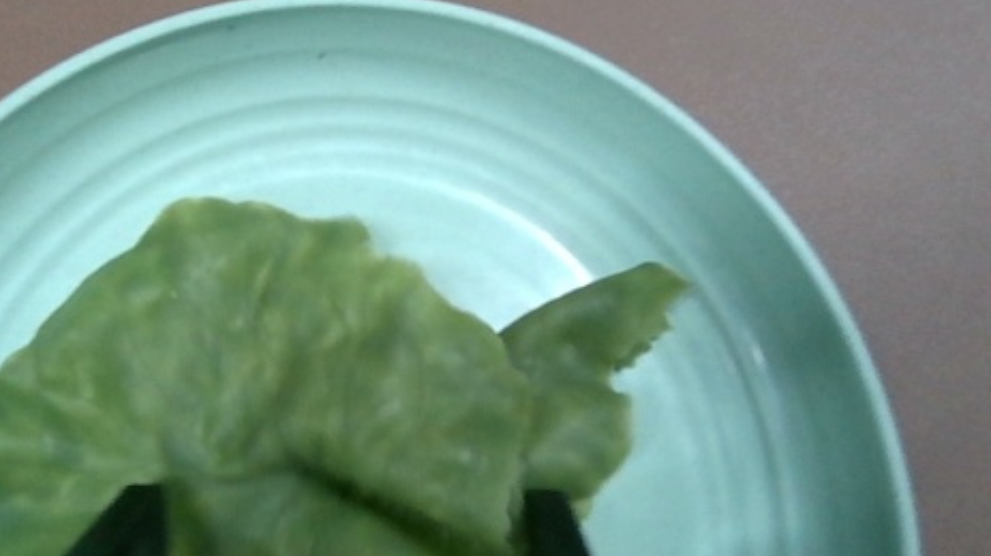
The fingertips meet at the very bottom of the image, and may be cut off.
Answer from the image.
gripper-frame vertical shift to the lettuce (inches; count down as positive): -1
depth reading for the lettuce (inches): 6
